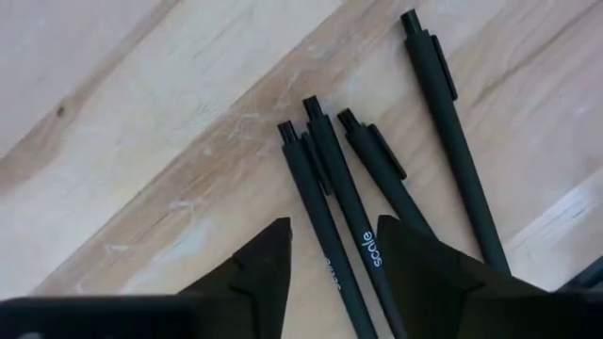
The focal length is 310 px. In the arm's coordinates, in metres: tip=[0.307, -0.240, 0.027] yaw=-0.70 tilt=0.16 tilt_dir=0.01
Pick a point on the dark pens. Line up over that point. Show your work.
Dark pens: at (377, 160)
Going straight down, the gripper lands at: (318, 199)
Offset right in the image ≈ 0.026 m
Offset up in the image ≈ 0.017 m
Image right, in the arm's axes = (cos(yaw), sin(yaw)) = (cos(-0.70), sin(-0.70)) = (0.765, -0.644)
Image up, in the arm's axes = (-sin(yaw), cos(yaw)) = (0.644, 0.765)
Move = offset right · image right + offset up · image up = 0.026 · (0.765, -0.644) + 0.017 · (0.644, 0.765) = (0.031, -0.004) m
New position = tip + move = (0.307, -0.240) + (0.031, -0.004) = (0.338, -0.244) m
Distance to move = √(0.031² + (-0.004)²) = 0.031 m
Lined up to begin with (within 0.02 m)? 0.031 ≥ 0.02, so no
